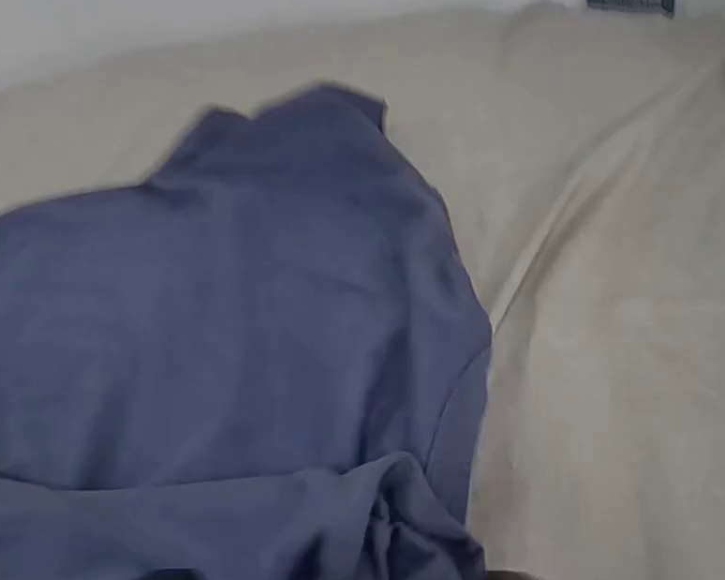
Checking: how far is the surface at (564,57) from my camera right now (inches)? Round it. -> 22 inches
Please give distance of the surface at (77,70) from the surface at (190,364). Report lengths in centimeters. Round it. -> 94 centimeters
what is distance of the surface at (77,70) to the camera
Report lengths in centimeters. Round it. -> 90 centimeters
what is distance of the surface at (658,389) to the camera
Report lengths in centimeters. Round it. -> 21 centimeters
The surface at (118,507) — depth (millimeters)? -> 176 millimeters
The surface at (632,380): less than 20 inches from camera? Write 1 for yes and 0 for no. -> 1
